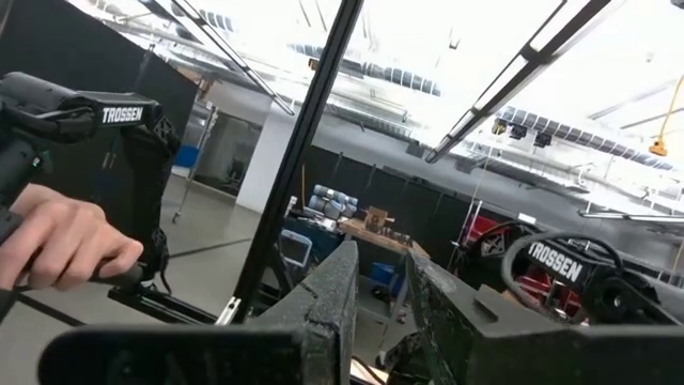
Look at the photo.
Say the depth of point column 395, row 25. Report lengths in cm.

317.1 centimeters

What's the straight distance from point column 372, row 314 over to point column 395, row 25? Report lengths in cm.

266.9 centimeters

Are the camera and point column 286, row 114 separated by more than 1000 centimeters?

no

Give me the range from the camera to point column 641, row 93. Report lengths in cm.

286.0 centimeters

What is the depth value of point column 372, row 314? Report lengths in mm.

3165 millimeters

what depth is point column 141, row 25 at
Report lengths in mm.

4118 millimeters

